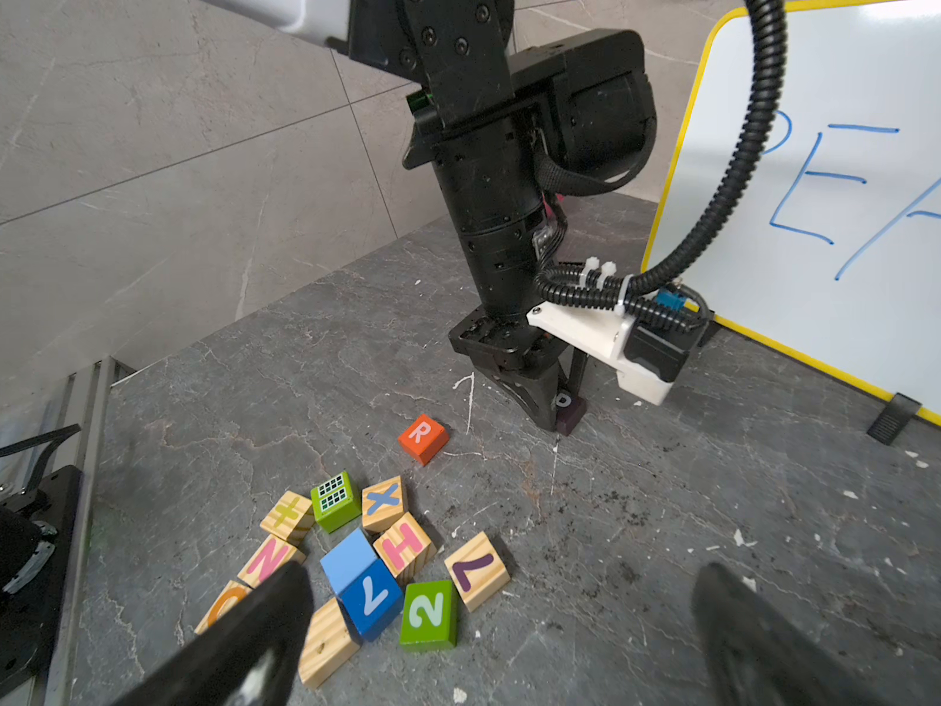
I want to add a text label beside the plain wooden block at (330,645) on its side away from the gripper. Should it go to the left or right of the plain wooden block at (330,645)?
left
To drag the whiteboard at (914,287) toward the centre of the photo, which way should it be pulled, right or left?
left
